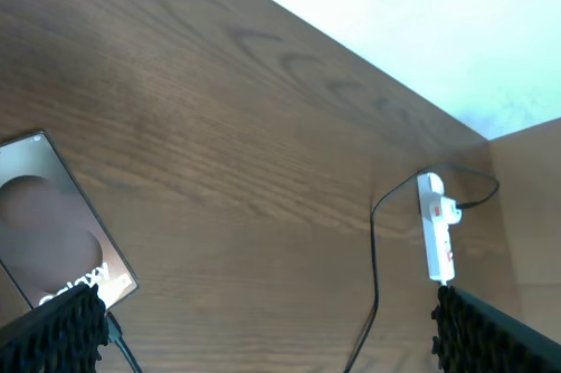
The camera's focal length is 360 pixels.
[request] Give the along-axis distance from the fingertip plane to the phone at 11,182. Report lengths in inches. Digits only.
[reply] 7.4
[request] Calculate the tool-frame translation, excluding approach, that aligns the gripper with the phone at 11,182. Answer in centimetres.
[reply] 21.4 left; 5.8 down
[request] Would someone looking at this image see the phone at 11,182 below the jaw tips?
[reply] no
